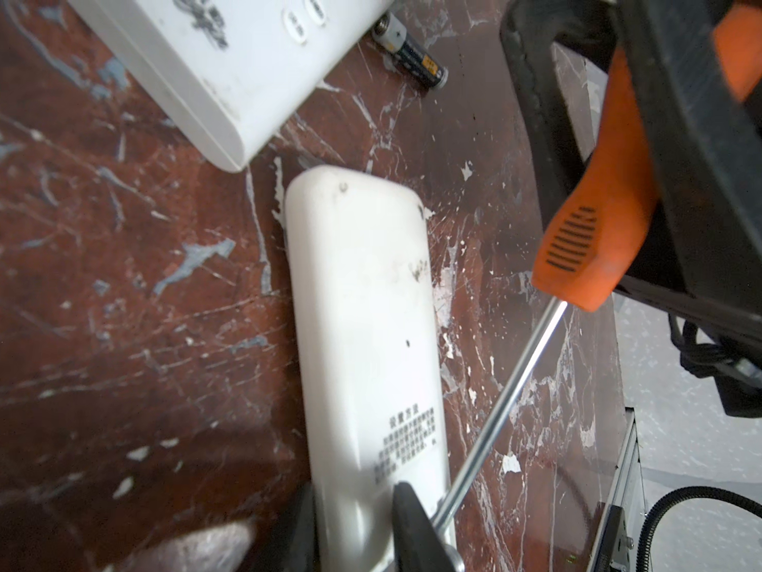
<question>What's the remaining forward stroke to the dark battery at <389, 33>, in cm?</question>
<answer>~10.0 centimeters</answer>
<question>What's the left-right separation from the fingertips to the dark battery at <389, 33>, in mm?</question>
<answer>Right by 16 millimeters</answer>
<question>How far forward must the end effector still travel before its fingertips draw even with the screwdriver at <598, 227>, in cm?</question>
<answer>~2.6 centimeters</answer>
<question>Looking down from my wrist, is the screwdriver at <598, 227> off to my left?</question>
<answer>No</answer>
